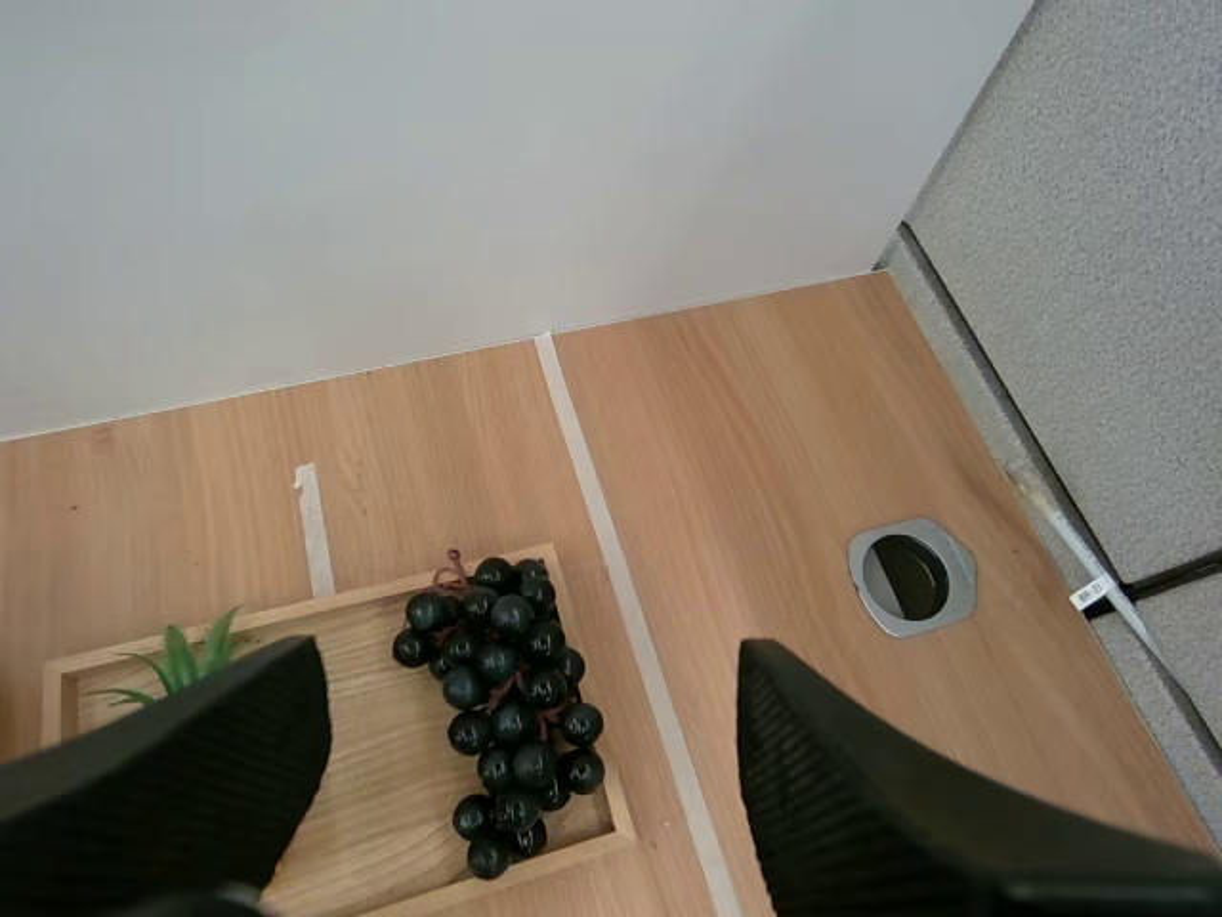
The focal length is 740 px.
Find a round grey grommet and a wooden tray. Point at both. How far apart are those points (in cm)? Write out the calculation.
Round grey grommet: pixel (909, 568), depth ≈ 46.5 cm
Wooden tray: pixel (375, 849), depth ≈ 36.1 cm
Difference in the image plane ≈ 32.8 cm
Depth difference = 46.5 - 36.1 = 10.4 cm
Total distance = √(difference in the image plane² + depth difference²) = √(32.8² + 10.4²) = 34.4 cm
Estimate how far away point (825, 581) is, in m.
0.46
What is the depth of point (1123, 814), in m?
0.41
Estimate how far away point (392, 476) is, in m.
0.46
